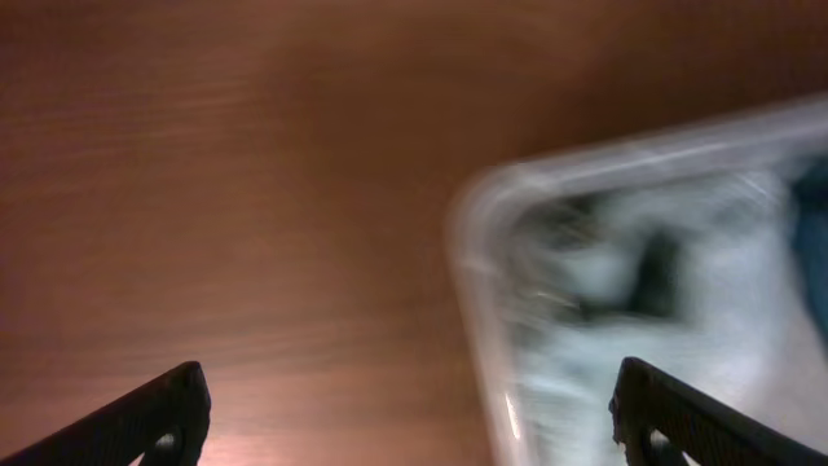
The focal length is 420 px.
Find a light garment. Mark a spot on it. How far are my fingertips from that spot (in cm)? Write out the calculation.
Where the fingertips would meet: pixel (411, 383), depth ≈ 9.5 cm
Light garment: pixel (712, 343), depth ≈ 29.6 cm
Ahead = object depth - fingertip depth = 29.6 - 9.5 = 20.1 cm
Right of the fingertips ≈ 21.2 cm
Down from the fingertips ≈ 4.4 cm
Distance = sqrt(ahead^2 + right^2 + down^2) = sqrt(20.1^2 + 21.2^2 + 4.4^2) = 29.5 cm
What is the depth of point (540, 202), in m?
0.293
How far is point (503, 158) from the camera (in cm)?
29.2
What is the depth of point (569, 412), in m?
0.304
